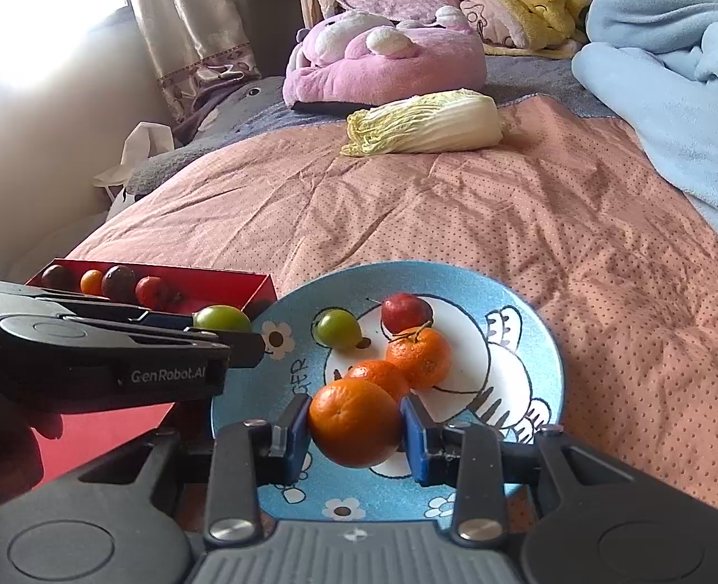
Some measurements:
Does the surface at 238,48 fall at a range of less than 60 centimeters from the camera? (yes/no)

No

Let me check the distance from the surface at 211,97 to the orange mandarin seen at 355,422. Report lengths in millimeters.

1557 millimeters

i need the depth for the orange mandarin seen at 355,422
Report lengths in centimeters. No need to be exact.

12 centimeters

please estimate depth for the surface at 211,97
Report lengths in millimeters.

1366 millimeters

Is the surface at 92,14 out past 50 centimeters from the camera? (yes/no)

Yes

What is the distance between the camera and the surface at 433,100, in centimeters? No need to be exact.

47 centimeters

